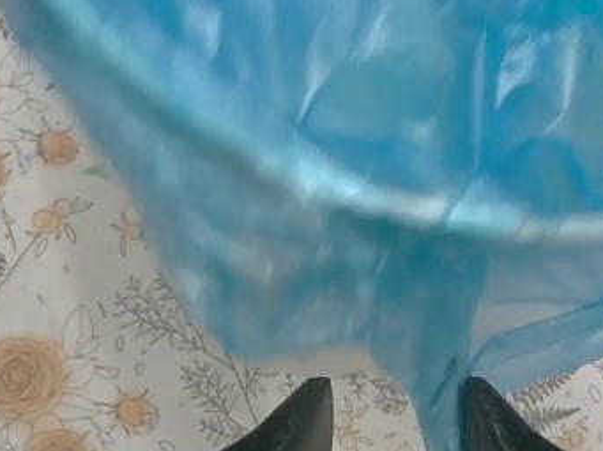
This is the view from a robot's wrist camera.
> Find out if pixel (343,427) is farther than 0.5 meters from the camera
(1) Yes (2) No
2
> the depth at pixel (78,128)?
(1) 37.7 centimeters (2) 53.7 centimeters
1
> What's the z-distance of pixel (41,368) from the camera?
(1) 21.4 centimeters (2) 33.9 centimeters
2
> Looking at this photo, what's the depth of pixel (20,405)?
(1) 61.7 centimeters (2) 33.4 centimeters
2
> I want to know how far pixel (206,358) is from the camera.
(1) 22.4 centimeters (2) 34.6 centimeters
2
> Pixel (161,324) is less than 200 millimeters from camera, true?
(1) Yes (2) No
2
